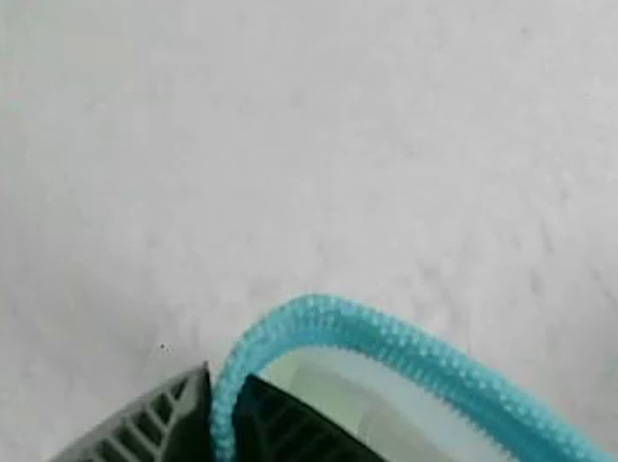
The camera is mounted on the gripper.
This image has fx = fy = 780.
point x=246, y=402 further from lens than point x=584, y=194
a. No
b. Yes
a
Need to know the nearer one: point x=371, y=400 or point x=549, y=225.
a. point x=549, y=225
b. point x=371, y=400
b
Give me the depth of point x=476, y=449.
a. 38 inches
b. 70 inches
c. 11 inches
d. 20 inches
c
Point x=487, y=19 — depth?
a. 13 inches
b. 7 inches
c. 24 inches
a
